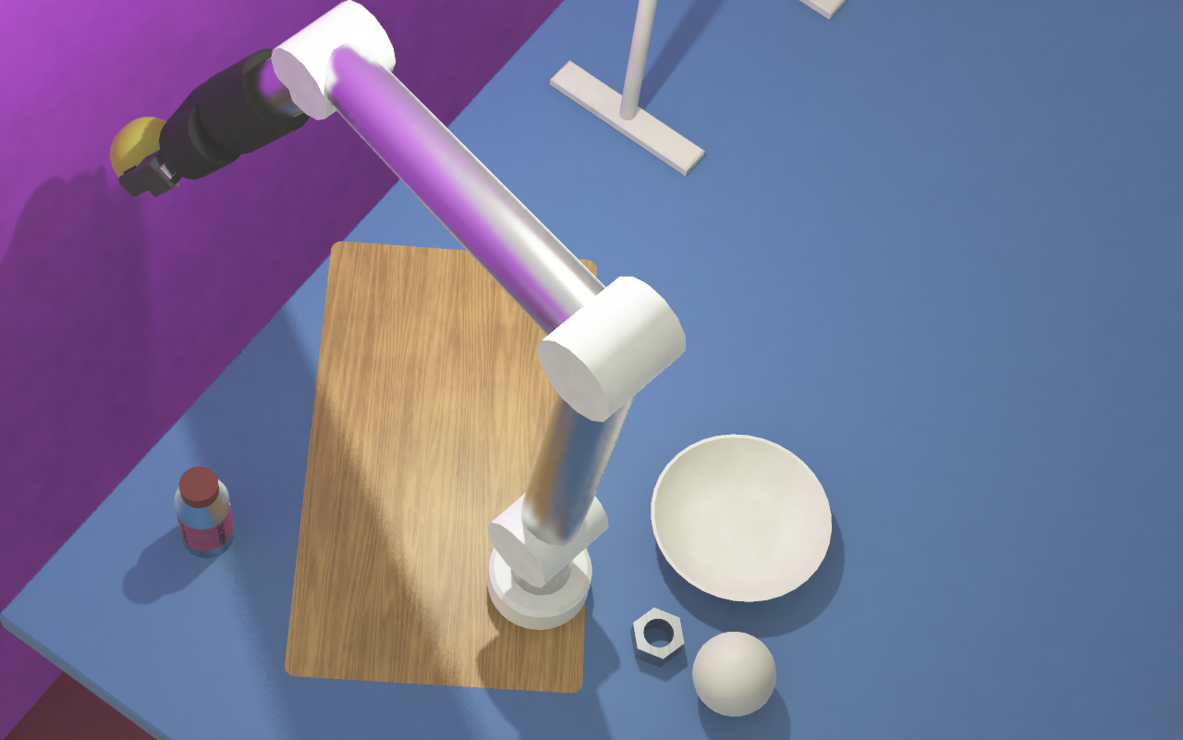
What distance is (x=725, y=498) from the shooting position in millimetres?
1662

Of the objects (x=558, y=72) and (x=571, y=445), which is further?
(x=558, y=72)

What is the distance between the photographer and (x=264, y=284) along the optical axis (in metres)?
2.375

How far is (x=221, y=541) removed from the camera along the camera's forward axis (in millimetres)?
1580

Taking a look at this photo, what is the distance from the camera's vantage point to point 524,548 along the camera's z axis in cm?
147.5

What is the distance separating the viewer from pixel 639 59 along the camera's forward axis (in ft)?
5.744

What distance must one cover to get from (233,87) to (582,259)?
0.384 m

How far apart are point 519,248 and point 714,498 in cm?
45.6

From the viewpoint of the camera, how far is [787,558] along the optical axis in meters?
1.636

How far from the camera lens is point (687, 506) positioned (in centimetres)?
165.2

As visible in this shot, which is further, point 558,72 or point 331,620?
point 558,72

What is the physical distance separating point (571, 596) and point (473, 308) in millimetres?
298

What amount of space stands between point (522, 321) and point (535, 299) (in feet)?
1.573

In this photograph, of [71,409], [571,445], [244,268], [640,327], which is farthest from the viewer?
[244,268]

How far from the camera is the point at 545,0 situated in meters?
2.677

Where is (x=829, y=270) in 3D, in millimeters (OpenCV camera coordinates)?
(217, -91, 1787)

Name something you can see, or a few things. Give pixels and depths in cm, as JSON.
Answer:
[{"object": "ball", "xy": [734, 673], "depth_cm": 152.3}, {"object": "bottle", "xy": [203, 512], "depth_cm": 153.2}]

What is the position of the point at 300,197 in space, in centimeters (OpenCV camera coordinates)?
(-34.5, -20.5, 232.1)
